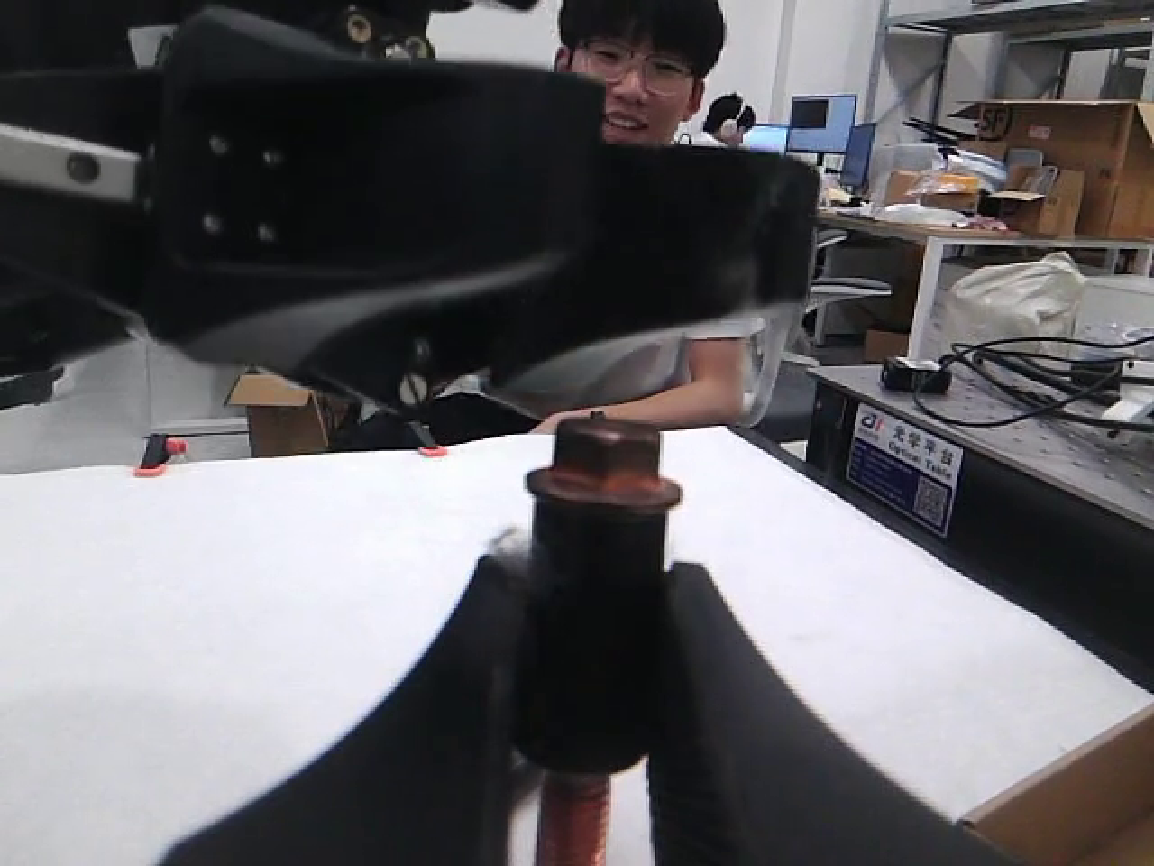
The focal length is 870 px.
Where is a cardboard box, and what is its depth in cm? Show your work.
Position in the image: (1032, 211)
Edges: (1033, 233), (1037, 170)
Size in the image = sqrt((1037 - 1033)**2 + (233 - 170)**2) = 63 px
Physical size ~ 19.9 cm
Depth = focal length * physical size / size in the image = 870 * 19.9 / 63 = 274.8 cm
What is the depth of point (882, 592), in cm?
49.9
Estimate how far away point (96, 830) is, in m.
0.305
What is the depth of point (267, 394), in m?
2.028
